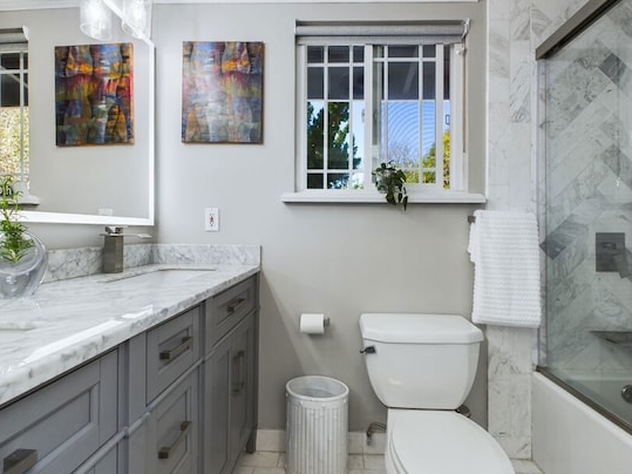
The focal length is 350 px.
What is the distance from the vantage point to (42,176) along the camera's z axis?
115cm

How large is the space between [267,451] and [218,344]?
2.82 ft

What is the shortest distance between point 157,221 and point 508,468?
5.71 ft

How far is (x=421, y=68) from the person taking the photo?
1.76 metres

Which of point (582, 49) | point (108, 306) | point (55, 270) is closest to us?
point (108, 306)

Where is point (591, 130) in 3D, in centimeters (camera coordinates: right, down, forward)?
(122, -47, 149)

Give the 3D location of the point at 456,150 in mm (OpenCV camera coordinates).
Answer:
(717, -436, 1745)

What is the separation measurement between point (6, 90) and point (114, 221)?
0.59 meters

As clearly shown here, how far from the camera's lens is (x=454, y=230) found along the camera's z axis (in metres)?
1.67

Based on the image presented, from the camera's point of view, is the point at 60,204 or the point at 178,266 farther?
the point at 178,266

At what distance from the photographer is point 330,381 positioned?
5.34 feet

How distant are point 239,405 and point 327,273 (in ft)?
2.25

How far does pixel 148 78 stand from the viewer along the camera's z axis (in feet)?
5.65

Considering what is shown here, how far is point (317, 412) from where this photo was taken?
1416 millimetres

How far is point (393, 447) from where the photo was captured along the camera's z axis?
110 cm

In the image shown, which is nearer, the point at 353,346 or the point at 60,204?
the point at 60,204

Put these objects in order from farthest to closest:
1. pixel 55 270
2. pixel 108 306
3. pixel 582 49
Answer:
1. pixel 582 49
2. pixel 55 270
3. pixel 108 306

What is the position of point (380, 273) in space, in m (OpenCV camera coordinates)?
(0.32, 0.18, 1.69)

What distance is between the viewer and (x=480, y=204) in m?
1.65

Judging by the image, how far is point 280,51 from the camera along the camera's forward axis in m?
1.72

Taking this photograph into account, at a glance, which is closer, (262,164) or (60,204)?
(60,204)

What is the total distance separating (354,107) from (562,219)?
3.73 ft

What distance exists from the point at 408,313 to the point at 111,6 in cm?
182
